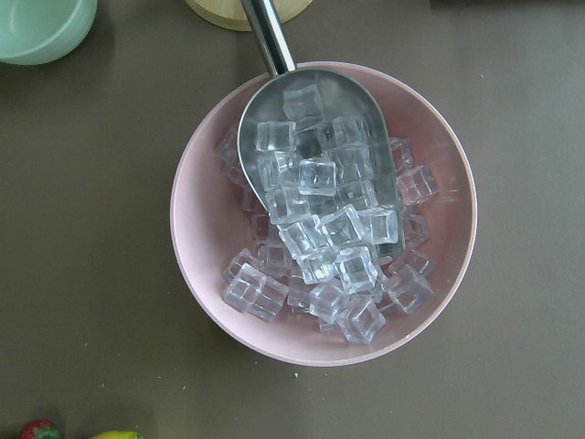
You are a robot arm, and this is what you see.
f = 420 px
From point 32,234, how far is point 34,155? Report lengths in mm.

about 74 millimetres

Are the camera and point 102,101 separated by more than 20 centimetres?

yes

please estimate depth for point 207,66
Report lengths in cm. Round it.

about 39 centimetres

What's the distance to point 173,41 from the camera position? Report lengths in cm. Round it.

about 40 centimetres

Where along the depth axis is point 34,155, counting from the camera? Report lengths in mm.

about 398 millimetres

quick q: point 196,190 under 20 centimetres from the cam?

no

